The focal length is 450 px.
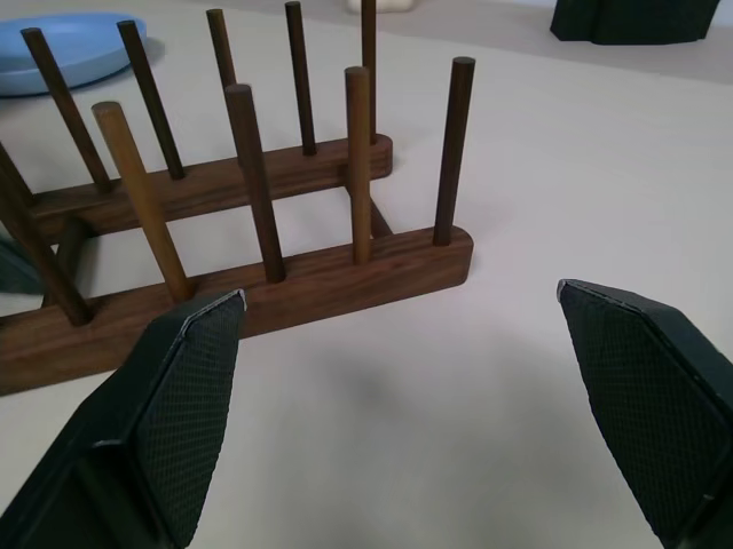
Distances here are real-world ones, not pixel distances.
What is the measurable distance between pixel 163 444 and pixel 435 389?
0.121m

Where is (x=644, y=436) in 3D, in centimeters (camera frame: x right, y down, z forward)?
(4.6, 2.6, 7.2)

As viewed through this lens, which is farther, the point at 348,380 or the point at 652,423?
the point at 348,380

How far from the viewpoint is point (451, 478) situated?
142mm

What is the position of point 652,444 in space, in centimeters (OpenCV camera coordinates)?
(4.6, 2.7, 7.0)

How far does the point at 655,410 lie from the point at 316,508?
0.103 meters

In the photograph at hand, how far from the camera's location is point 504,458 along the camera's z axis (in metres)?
0.143

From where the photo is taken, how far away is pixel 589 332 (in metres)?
0.090

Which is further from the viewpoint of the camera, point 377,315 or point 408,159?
point 408,159

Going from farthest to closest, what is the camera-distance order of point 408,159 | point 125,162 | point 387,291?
point 408,159 > point 387,291 > point 125,162

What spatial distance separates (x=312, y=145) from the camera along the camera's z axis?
0.264 m

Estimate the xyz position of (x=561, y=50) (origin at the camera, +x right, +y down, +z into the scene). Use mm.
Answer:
(208, -232, 462)

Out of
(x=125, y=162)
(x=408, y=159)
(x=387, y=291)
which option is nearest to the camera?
(x=125, y=162)

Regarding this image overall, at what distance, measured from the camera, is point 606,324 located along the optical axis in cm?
8.4

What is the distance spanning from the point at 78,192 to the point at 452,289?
0.207 m

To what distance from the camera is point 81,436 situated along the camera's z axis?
5.6 cm

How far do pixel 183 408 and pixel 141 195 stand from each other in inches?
4.04

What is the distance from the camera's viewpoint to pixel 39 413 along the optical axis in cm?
16.8

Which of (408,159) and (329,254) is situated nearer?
(329,254)

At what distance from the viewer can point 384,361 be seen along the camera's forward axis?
0.594 feet

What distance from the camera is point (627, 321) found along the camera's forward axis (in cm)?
7.7

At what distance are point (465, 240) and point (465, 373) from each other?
0.058 metres

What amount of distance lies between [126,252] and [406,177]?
0.167 metres
